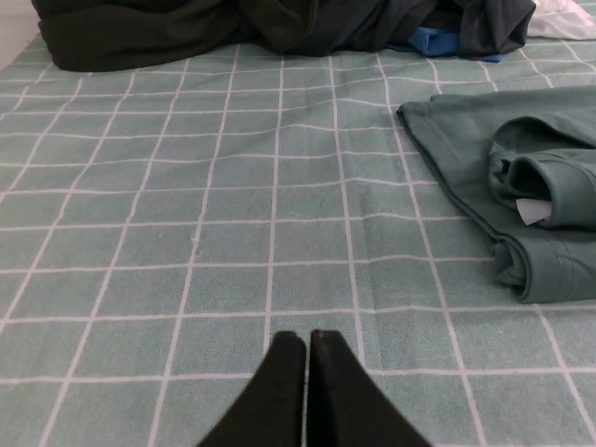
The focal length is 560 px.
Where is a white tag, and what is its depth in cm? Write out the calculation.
Location: (534, 208)
Endpoints: (519, 212), (550, 212)
Apparent span = 550 − 519 = 31 px
Physical span ≈ 1.6 cm
Depth = focal length × physical span ÷ apparent span = 560 × 1.6 ÷ 31 = 28.9 cm
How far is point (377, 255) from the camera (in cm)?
32.9
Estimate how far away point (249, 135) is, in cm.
44.7
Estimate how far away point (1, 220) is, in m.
0.372
